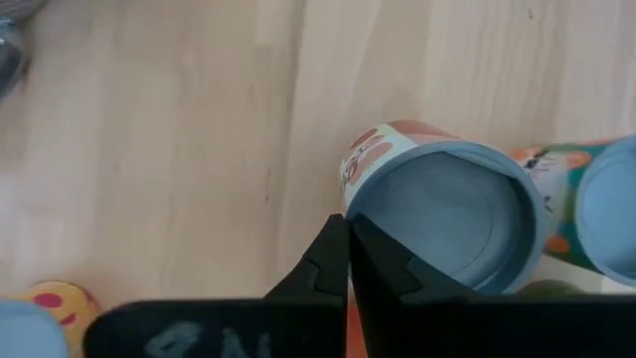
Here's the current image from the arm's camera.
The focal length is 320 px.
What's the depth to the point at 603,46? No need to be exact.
19 centimetres.

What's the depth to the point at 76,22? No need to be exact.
21 centimetres.

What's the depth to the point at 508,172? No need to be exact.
11 centimetres.

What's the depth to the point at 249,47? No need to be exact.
22 centimetres.

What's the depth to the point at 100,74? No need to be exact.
21 centimetres.

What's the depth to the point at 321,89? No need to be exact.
18 centimetres.

